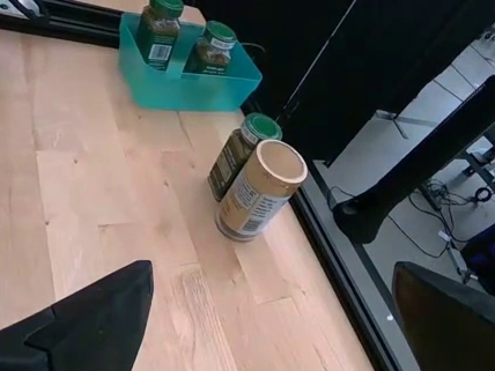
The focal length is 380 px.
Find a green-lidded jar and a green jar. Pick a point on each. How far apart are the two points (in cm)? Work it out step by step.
Green-lidded jar: at (259, 128), depth ≈ 39.8 cm
Green jar: at (209, 57), depth ≈ 50.2 cm
Offset in the image plane ≈ 13.3 cm
Depth offset = 50.2 - 39.8 = 10.4 cm
Distance = sqrt(offset in the image plane^2 + depth offset^2) = sqrt(13.3^2 + 10.4^2) = 16.9 cm
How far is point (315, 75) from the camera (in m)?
1.55
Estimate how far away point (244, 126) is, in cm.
40.3
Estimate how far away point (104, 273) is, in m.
0.34
